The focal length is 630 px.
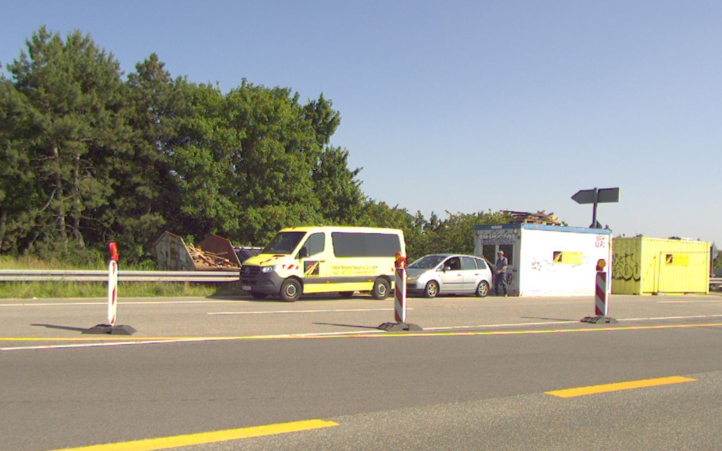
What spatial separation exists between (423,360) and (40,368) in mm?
5129

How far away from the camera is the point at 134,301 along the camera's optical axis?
15.4 m

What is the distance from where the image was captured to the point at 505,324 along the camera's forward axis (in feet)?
44.9

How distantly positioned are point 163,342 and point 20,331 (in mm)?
2497

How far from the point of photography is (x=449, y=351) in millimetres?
9970

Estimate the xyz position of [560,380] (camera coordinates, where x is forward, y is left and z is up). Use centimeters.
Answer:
(844, -256, -194)

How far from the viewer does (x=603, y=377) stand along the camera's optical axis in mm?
8785

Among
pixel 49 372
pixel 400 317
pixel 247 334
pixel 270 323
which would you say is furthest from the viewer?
pixel 400 317

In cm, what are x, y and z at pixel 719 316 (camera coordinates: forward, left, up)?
(1781, -939, -234)

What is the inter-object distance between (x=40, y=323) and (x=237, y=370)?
494 centimetres

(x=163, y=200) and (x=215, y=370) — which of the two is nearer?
(x=215, y=370)

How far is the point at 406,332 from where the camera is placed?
38.5 feet

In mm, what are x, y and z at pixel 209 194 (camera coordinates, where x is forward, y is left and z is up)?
(28543, 6968, 1368)

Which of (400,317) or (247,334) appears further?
(400,317)

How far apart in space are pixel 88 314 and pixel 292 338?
4.68 metres

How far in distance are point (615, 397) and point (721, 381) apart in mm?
2389

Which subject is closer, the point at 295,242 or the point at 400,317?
the point at 400,317

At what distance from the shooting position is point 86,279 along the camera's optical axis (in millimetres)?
18583

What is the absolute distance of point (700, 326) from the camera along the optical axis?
15.3 meters

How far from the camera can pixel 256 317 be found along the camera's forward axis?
41.6 ft

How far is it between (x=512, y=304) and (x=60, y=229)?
2051 centimetres

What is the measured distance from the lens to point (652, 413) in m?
6.70

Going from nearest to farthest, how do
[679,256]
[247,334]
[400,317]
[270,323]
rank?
[247,334]
[270,323]
[400,317]
[679,256]
